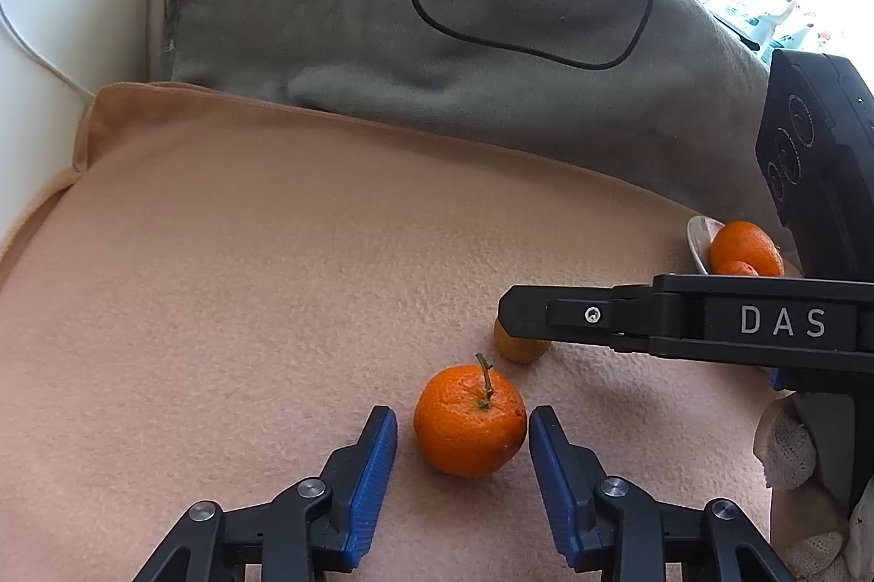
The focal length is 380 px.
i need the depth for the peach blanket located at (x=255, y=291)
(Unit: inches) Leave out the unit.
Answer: 5.5
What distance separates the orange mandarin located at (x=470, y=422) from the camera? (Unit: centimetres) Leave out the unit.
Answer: 10.8
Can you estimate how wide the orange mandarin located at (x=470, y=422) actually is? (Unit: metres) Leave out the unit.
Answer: 0.035
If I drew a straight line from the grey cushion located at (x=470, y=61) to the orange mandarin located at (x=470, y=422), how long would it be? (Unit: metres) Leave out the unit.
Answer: 0.224
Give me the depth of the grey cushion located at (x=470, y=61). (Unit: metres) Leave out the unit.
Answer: 0.209
